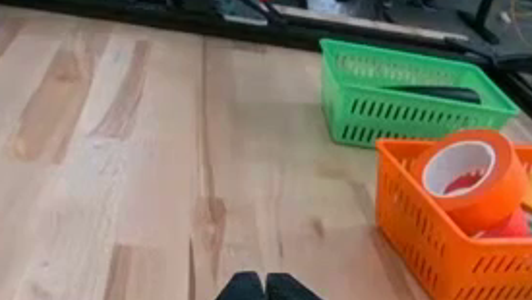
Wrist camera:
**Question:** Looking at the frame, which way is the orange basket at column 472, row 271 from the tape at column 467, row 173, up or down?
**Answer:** down

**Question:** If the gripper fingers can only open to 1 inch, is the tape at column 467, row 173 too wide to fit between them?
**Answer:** Yes

